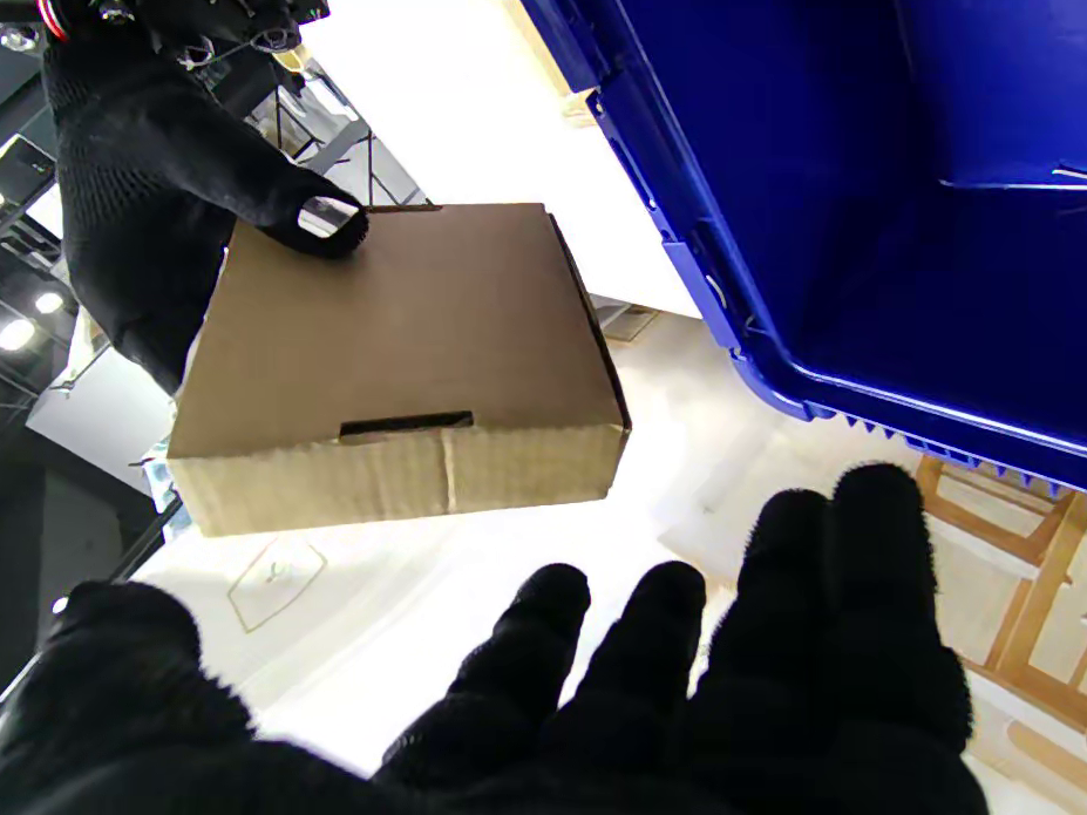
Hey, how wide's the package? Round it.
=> roughly 4 inches
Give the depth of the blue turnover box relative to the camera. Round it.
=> roughly 12 inches
